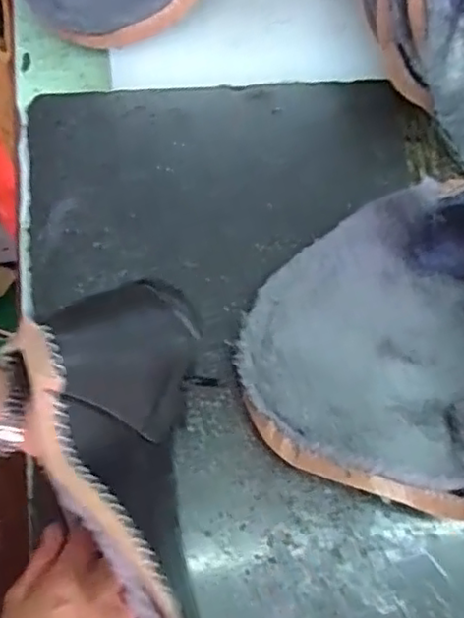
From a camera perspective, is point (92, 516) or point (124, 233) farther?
point (124, 233)

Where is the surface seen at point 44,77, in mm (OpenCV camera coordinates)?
(-170, -209, 573)

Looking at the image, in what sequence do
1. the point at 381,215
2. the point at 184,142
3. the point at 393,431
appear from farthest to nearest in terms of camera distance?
the point at 184,142, the point at 381,215, the point at 393,431

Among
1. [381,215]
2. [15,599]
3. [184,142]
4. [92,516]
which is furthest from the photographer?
[184,142]

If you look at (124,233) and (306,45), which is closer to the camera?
(124,233)

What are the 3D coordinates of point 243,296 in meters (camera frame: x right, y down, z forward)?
(0.007, -0.009, 0.491)

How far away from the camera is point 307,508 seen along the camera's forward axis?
1.477 feet

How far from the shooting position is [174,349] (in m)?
0.372

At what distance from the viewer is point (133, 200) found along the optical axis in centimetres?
50.8

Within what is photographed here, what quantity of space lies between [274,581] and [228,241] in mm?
250

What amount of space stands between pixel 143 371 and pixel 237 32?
0.348 m

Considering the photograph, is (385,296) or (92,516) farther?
(385,296)

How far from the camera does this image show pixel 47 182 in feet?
1.671

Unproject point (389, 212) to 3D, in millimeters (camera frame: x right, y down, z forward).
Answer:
(109, -67, 471)

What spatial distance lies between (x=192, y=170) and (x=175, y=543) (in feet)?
0.944

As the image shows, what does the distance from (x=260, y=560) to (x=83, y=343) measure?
0.680ft

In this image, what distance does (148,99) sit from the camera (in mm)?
540

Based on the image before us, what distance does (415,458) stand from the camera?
0.424m

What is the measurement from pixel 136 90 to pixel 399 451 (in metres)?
0.357

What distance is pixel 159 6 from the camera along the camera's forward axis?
0.547 meters

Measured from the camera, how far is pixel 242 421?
0.467 meters

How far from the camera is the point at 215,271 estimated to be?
0.497 meters

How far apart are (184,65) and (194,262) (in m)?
0.182
